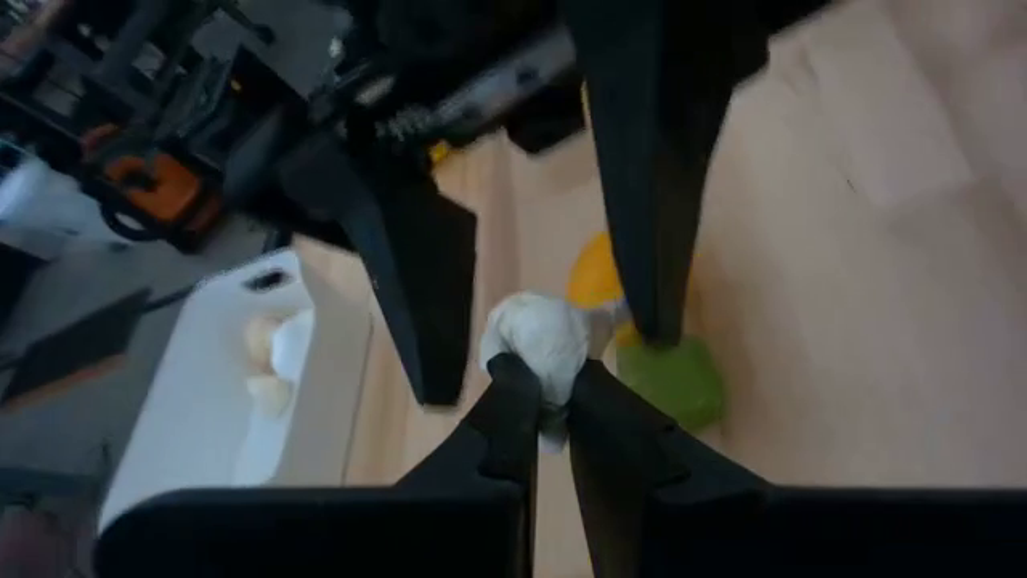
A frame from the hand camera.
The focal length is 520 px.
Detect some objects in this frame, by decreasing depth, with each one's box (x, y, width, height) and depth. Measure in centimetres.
1. orange black device: [82, 125, 141, 127]; 244.4 cm
2. white round object: [244, 315, 38, 57]; 41.5 cm
3. white plastic bin: [99, 250, 272, 280]; 39.5 cm
4. white round object: [247, 374, 45, 43]; 39.4 cm
5. white round object: [271, 310, 44, 72]; 36.3 cm

